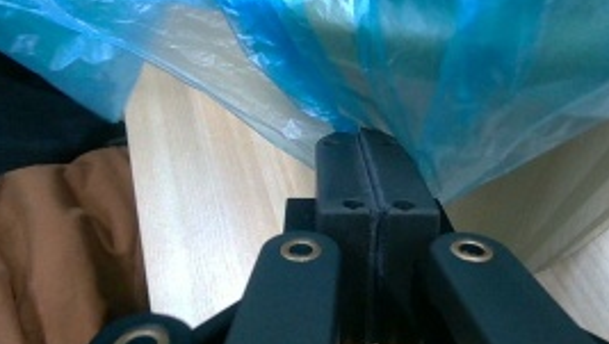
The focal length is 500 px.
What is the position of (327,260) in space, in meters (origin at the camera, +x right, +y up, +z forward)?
(0.003, -0.012, 0.071)

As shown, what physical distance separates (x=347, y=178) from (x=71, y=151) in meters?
0.445

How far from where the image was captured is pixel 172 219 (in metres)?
0.297

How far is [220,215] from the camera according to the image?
29.3cm

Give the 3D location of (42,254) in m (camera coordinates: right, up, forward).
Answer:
(-0.164, -0.051, 0.311)

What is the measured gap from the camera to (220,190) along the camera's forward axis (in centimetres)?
30.1

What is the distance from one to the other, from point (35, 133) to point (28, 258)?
0.175m

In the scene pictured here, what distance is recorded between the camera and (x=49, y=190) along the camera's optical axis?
0.364m

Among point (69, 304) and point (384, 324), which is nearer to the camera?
point (384, 324)

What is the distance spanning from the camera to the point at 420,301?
0.079m

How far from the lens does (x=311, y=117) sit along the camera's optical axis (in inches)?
5.00

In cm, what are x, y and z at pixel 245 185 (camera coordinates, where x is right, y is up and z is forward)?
(-3.6, -0.8, 30.0)

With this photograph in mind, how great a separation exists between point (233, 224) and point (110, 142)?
0.280 meters

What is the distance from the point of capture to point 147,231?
0.970 feet

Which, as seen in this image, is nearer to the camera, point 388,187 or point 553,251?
point 388,187

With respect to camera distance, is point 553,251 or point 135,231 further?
point 135,231

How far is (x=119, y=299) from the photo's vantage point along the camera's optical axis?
322 millimetres

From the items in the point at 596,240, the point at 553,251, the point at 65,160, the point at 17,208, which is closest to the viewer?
the point at 553,251

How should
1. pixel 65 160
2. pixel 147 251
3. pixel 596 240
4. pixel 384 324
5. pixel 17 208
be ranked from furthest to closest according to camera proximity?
pixel 65 160 > pixel 17 208 > pixel 147 251 > pixel 596 240 > pixel 384 324

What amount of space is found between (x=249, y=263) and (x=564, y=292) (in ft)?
0.523

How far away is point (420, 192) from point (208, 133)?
0.255 meters

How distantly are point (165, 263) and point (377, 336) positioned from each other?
22.0 cm

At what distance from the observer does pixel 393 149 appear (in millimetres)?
102
